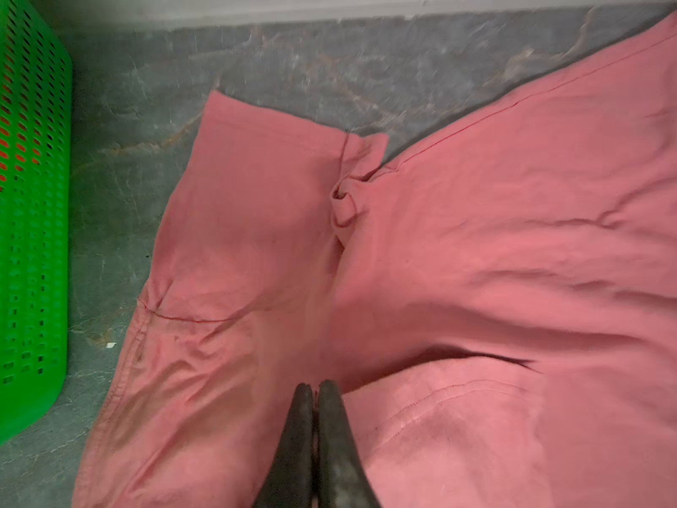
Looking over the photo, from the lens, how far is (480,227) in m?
0.229

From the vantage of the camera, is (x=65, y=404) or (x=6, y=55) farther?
(x=65, y=404)

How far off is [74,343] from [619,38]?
0.511 metres

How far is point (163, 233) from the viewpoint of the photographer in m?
0.223

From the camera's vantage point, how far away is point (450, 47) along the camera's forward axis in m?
0.256

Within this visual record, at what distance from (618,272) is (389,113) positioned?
0.672 ft

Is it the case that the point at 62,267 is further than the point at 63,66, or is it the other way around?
the point at 63,66

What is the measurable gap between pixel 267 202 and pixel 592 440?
0.906 ft

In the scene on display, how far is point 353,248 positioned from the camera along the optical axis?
0.224 metres

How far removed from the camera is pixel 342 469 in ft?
0.204

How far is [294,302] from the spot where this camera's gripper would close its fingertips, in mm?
125

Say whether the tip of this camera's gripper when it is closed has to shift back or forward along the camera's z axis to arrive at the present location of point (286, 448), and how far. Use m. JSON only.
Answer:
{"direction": "back", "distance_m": 0.028}

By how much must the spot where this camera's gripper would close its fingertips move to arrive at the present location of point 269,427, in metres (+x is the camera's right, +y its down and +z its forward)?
(-0.042, 0.067, 0.107)

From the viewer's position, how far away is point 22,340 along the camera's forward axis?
16.6cm

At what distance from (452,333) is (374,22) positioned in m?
0.262

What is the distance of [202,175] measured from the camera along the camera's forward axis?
0.762ft

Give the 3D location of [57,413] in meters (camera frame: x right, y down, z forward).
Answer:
(-0.211, 0.112, 0.201)

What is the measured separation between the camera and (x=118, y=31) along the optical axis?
0.838 ft

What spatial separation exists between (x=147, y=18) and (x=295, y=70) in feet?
0.525

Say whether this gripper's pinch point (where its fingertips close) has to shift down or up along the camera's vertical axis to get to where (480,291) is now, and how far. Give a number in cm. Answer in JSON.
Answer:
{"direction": "up", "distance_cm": 2.2}

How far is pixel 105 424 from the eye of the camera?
200 millimetres

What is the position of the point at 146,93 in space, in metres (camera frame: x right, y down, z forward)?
(-0.177, -0.138, 0.244)

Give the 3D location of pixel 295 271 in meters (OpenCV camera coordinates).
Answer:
(-0.034, 0.012, 0.220)

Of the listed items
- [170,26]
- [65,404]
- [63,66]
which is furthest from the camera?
[170,26]

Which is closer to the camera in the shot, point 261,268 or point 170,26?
point 261,268

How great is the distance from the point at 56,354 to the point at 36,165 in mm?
128

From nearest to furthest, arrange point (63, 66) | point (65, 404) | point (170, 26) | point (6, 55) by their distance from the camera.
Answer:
point (6, 55)
point (65, 404)
point (63, 66)
point (170, 26)
